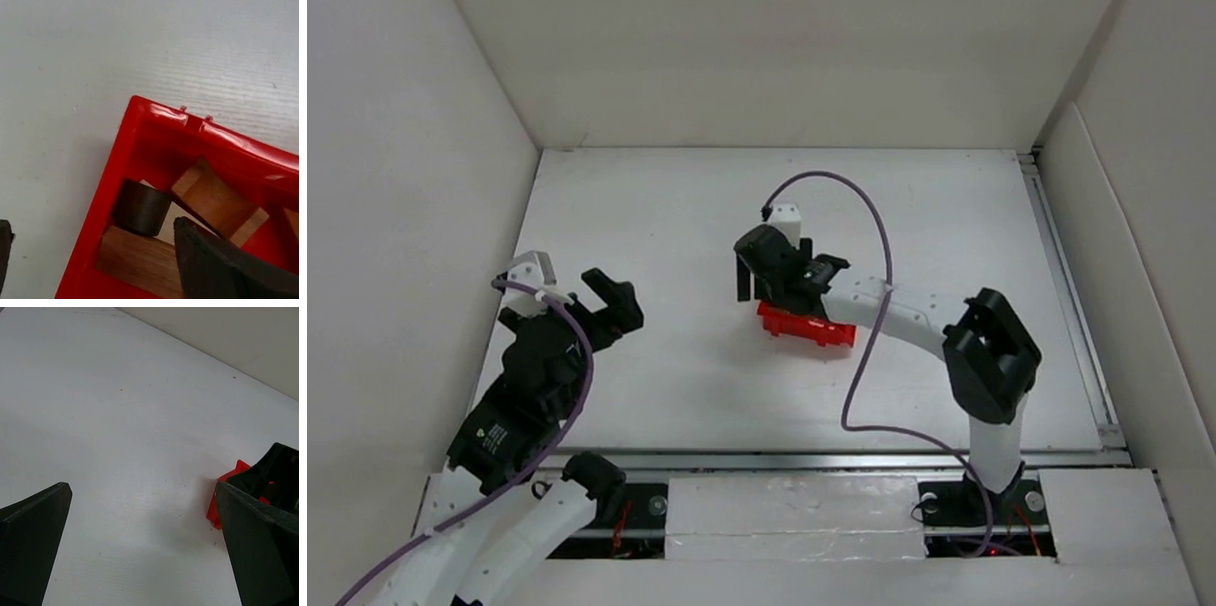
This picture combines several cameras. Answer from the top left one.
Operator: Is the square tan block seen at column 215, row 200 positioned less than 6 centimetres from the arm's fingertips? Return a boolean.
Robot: False
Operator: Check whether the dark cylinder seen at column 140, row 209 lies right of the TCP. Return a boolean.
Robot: True
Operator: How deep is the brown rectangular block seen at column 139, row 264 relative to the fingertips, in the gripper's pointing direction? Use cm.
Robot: The forward distance from the fingertips along the gripper's pointing direction to the brown rectangular block seen at column 139, row 264 is 1.4 centimetres.
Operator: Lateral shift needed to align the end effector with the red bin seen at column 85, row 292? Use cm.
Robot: The lateral move that lines the hand up with the red bin seen at column 85, row 292 is 0.5 centimetres left.
